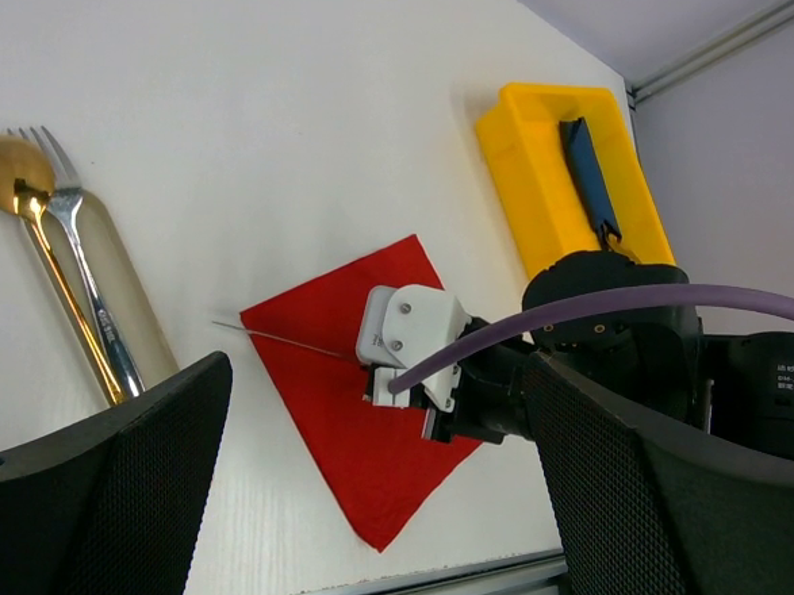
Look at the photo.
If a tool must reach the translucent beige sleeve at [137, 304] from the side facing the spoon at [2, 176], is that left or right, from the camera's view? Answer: Left.
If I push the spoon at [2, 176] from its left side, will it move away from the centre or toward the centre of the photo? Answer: Toward the centre.
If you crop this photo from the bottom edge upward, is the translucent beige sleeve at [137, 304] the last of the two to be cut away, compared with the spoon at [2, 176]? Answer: No.
